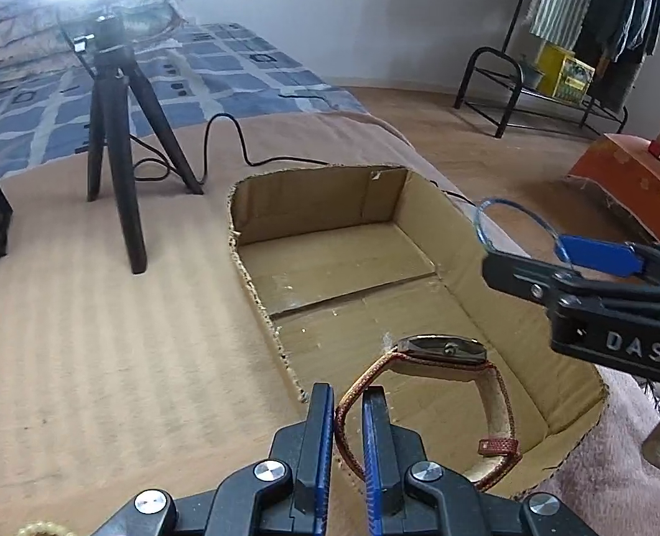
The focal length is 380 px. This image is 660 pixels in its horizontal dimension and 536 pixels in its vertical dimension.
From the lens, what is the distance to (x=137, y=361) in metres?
0.226

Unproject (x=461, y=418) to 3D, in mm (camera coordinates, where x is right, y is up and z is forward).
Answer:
(85, -96, 224)

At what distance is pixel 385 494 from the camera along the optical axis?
0.232 ft

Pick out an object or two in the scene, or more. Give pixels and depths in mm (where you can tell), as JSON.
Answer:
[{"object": "pale bead bracelet", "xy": [32, 534]}, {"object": "wristwatch", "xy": [443, 352]}, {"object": "tripod", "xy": [117, 156], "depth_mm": 253}, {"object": "open cardboard box", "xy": [381, 200], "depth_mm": 344}, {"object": "bangle", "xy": [491, 211]}]

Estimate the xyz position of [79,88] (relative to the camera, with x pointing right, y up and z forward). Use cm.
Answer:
(-52.7, 38.9, 61.5)

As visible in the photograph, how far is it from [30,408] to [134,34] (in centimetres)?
97.4

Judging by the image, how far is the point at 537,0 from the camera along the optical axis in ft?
4.094

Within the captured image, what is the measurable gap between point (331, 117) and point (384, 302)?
0.364 meters

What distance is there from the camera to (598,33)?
1393 millimetres

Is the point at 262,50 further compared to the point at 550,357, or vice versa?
the point at 262,50

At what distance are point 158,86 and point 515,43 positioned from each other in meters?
1.797

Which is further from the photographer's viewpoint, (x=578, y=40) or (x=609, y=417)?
(x=578, y=40)

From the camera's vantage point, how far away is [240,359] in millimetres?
241

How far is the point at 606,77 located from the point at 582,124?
0.826 meters

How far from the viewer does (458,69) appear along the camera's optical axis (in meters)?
1.877

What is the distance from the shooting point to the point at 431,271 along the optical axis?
32.1cm

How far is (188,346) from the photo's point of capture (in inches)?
9.51

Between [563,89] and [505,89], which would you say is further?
[505,89]
